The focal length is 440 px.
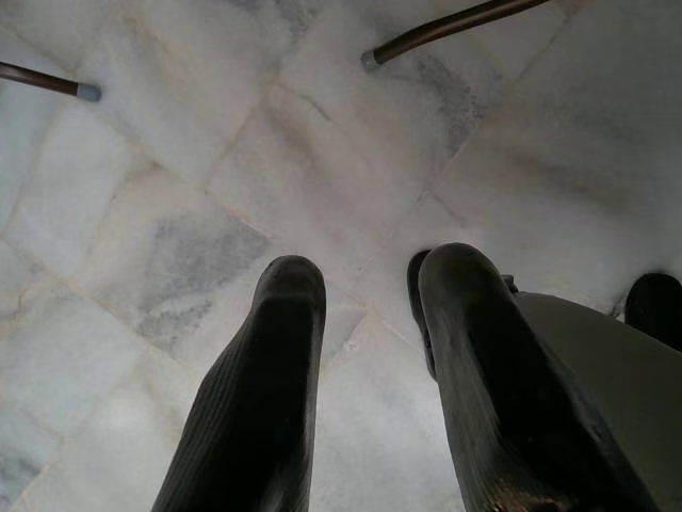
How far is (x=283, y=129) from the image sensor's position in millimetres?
638

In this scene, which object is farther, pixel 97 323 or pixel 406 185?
pixel 97 323

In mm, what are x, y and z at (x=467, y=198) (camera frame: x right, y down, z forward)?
(173, -79, 617)

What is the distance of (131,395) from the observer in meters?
0.69

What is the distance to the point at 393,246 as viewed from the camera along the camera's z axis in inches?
24.82

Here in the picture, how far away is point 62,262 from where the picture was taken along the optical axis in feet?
2.26

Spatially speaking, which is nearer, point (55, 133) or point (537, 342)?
point (537, 342)

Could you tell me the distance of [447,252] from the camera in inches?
4.17

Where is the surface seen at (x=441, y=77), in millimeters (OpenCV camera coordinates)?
(136, -250, 609)

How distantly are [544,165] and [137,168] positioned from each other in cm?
60.0

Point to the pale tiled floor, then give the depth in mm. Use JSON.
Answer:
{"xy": [159, 191], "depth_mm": 663}

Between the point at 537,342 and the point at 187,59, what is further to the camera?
the point at 187,59

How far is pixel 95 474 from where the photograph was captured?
0.70 m

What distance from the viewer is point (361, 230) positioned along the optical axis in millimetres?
634

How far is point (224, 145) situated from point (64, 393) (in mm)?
479

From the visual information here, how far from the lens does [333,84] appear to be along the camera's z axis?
2.055 feet

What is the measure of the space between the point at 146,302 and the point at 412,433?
454mm

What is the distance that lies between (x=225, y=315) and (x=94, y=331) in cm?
22.1
